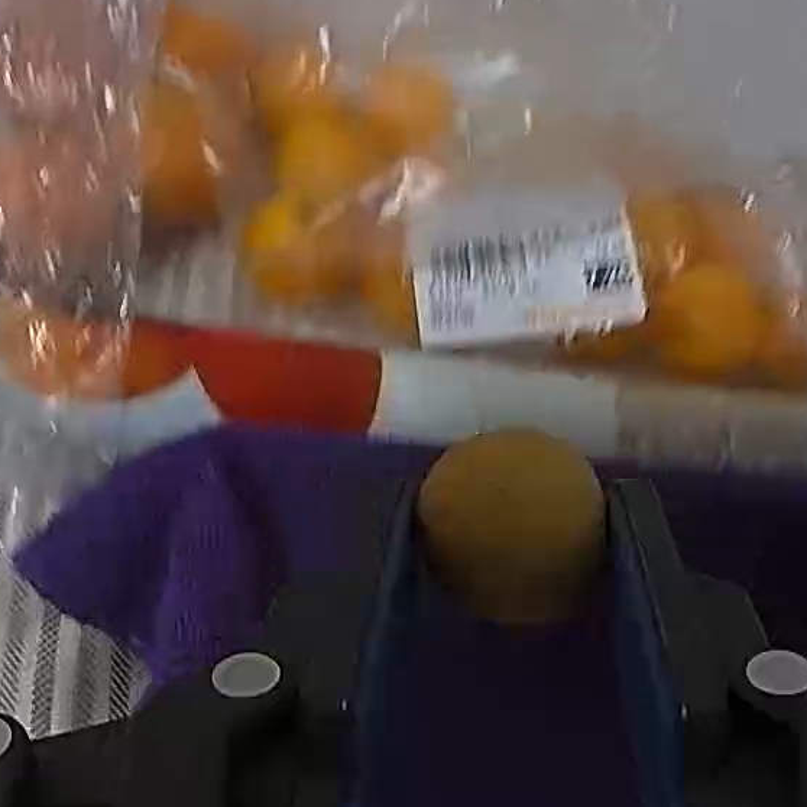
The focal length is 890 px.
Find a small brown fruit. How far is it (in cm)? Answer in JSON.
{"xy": [512, 524], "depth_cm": 11.1}
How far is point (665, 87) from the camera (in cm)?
23.2
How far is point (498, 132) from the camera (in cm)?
21.6
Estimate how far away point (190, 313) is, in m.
0.214
